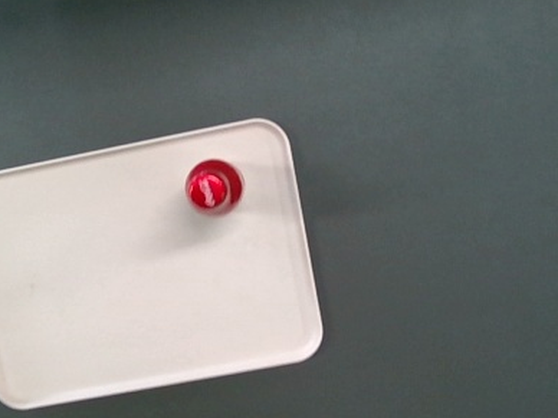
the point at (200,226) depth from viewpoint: 60.2 cm
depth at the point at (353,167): 61.2 cm
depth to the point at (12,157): 58.5 cm
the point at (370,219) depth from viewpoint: 61.6 cm
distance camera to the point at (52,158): 58.8 cm
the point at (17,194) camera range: 58.7 cm
